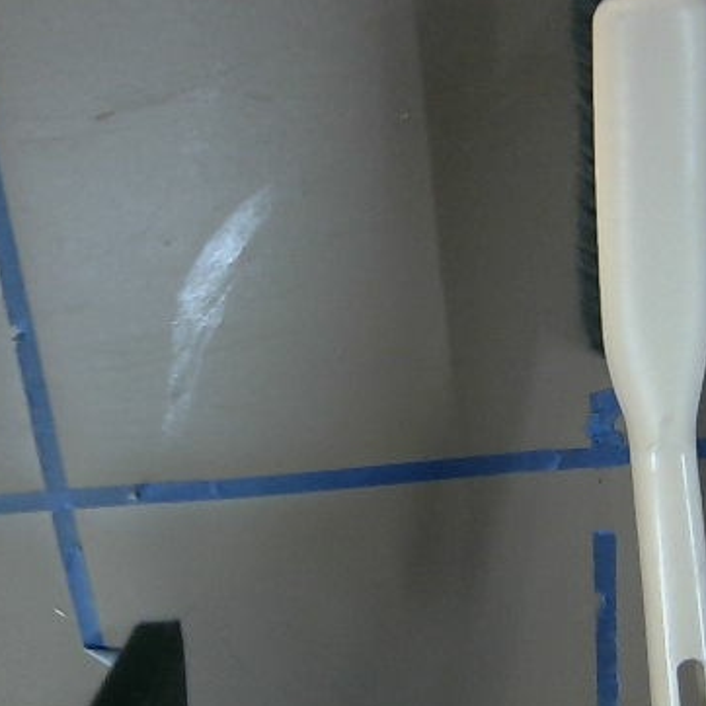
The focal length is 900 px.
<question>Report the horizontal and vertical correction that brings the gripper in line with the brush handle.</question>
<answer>7.0 centimeters to the right and 13.3 centimeters up, roughly.</answer>
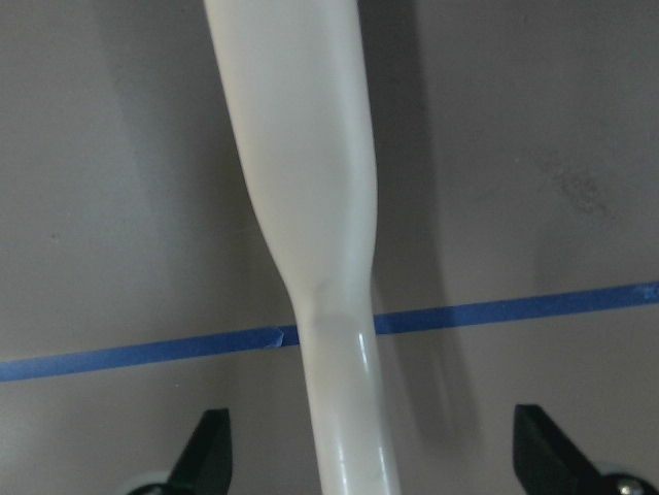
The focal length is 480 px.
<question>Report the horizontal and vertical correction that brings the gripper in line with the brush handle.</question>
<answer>2.3 centimeters to the left and 11.2 centimeters up, roughly.</answer>
